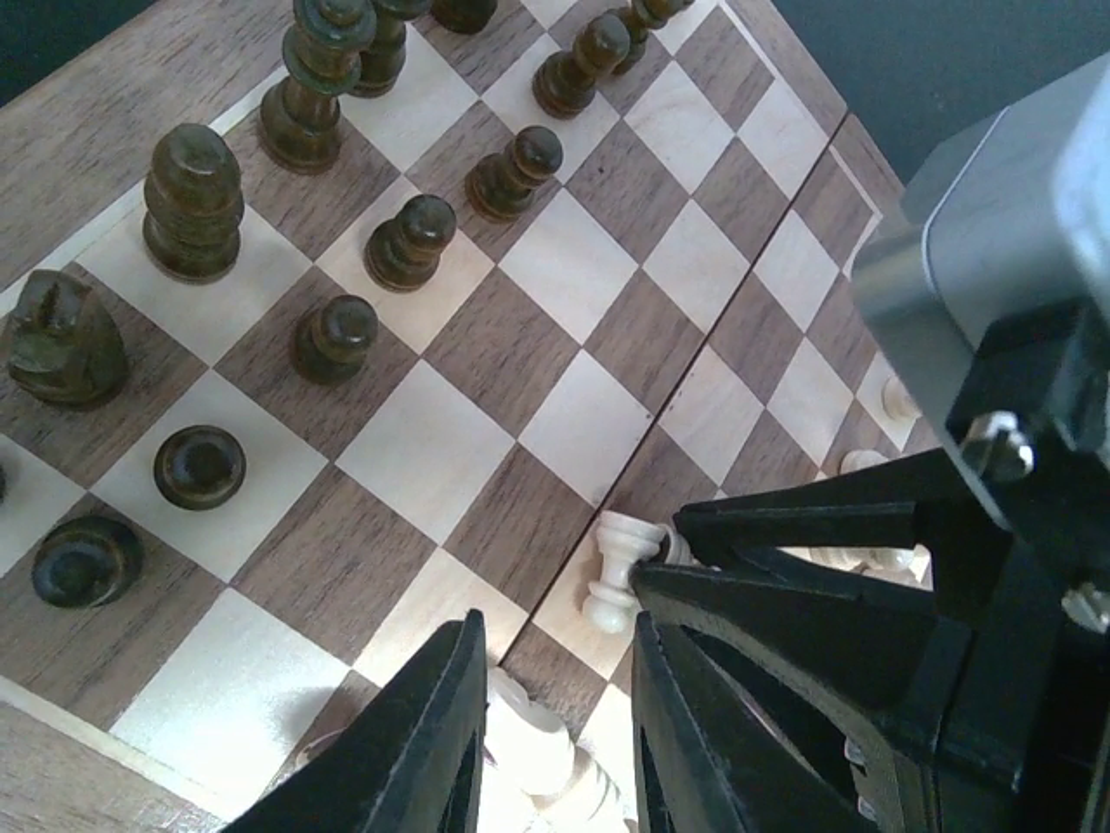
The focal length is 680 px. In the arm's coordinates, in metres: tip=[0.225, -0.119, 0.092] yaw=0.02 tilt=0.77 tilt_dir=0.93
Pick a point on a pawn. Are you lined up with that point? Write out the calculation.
Pawn: pixel (403, 252)
Going straight down, the gripper lands at: (420, 607)
Offset right in the image ~ -0.012 m
Offset up in the image ~ 0.071 m
Image right, in the arm's axes = (cos(yaw), sin(yaw)) = (cos(0.02), sin(0.02)) = (1.000, 0.020)
Image up, in the arm's axes = (-sin(yaw), cos(yaw)) = (-0.020, 1.000)
Move = offset right * image right + offset up * image up = -0.012 * (1.000, 0.020) + 0.071 * (-0.020, 1.000) = (-0.013, 0.071) m
Target = tip + move = (0.225, -0.119) + (-0.013, 0.071) = (0.212, -0.048) m
Distance to move = sqrt((-0.013)**2 + 0.071**2) = 0.072 m
Lined up (within 0.02 m)? 0.072 >= 0.02, so no
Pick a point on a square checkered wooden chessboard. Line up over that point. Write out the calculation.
Square checkered wooden chessboard: pixel (646, 347)
Going straight down, the gripper lands at: (420, 607)
Offset right in the image ~ 0.060 m
Offset up in the image ~ 0.065 m
Image right, in the arm's axes = (cos(yaw), sin(yaw)) = (cos(0.02), sin(0.02)) = (1.000, 0.020)
Image up, in the arm's axes = (-sin(yaw), cos(yaw)) = (-0.020, 1.000)
Move = offset right * image right + offset up * image up = 0.060 * (1.000, 0.020) + 0.065 * (-0.020, 1.000) = (0.059, 0.066) m
Target = tip + move = (0.225, -0.119) + (0.059, 0.066) = (0.284, -0.053) m
Distance to move = sqrt(0.059**2 + 0.066**2) = 0.089 m
Lined up before moving (within 0.02 m)? 0.089 >= 0.02, so no
